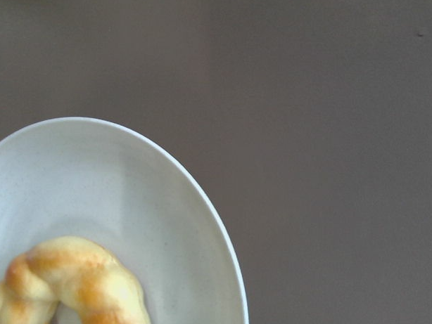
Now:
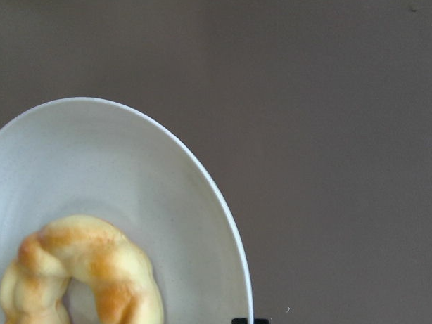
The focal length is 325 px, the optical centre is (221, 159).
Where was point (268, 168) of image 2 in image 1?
[268, 190]
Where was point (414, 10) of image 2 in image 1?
[421, 34]
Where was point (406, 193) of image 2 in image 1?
[408, 222]
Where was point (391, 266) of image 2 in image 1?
[392, 296]
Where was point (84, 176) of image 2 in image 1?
[78, 201]
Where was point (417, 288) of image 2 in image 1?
[418, 320]
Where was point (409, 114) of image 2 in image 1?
[414, 142]
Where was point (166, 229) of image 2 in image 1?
[160, 259]
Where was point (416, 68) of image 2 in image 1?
[422, 94]
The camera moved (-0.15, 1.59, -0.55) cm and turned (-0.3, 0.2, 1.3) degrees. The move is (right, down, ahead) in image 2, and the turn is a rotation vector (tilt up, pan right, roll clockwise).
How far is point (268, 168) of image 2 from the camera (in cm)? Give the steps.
Match in image 1: (268, 190)
Lens distortion: small
With the camera's turn undone = (268, 190) rotated by (0.3, -0.2, -1.3) degrees = (267, 187)
Disparity in y = 187 - 168 = 19 px
Pixels from centre = 187 - 159 = 28 px
Depth = (focal length · move down - pixels from centre · move ahead) / disparity = (325 · 1.59 - 28 · (-0.55)) / 19 = (516.75 - (-15.4)) / 19 = 532.15 / 19 = 28.0 cm
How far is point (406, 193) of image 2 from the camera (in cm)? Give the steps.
Match in image 1: (408, 222)
Lens distortion: small
With the camera's turn undone = (408, 222) rotated by (0.3, -0.2, -1.3) degrees = (408, 216)
Disparity in y = 216 - 193 = 23 px
Pixels from centre = 216 - 159 = 57 px
Depth = (focal length · move down - pixels from centre · move ahead) / disparity = (325 · 1.59 - 57 · (-0.55)) / 23 = (516.75 - (-31.35)) / 23 = 548.1 / 23 = 23.8 cm
